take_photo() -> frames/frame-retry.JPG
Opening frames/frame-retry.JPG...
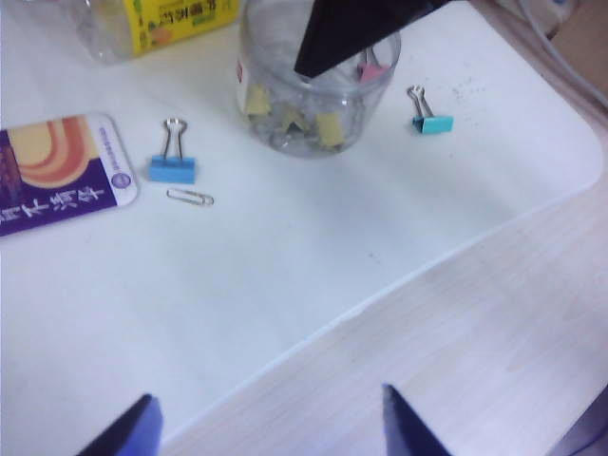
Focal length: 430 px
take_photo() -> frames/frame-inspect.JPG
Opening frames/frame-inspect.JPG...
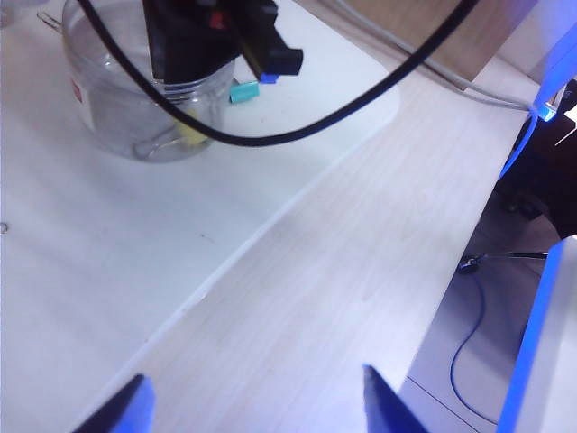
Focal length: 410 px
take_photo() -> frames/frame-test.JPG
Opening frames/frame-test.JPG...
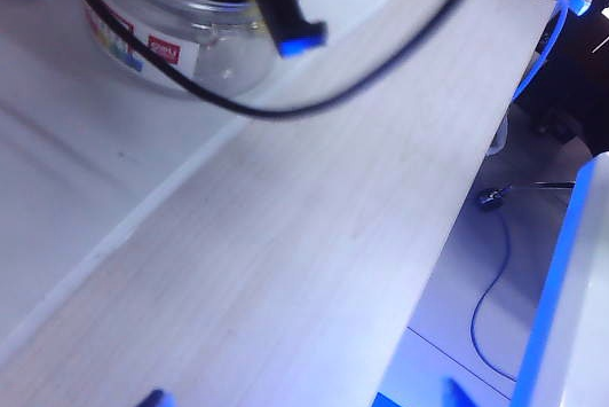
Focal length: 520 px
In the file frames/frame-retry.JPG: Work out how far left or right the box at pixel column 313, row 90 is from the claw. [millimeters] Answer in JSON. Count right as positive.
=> {"right_mm": 8}
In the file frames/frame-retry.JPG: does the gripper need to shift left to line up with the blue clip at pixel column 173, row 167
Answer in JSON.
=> {"result": true}
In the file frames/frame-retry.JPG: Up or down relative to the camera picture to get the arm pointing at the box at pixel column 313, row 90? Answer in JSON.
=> {"result": "up"}
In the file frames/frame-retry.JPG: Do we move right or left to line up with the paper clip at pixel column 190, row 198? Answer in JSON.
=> {"result": "left"}
